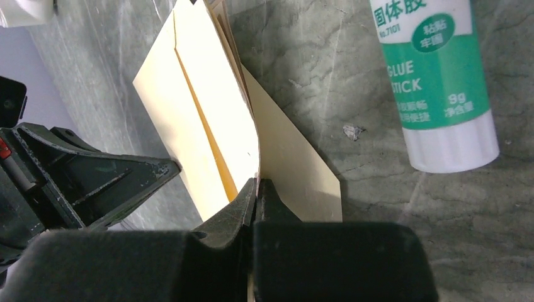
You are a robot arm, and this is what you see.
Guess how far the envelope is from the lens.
around 150 millimeters
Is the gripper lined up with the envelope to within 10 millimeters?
no
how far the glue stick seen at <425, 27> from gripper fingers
around 109 millimeters
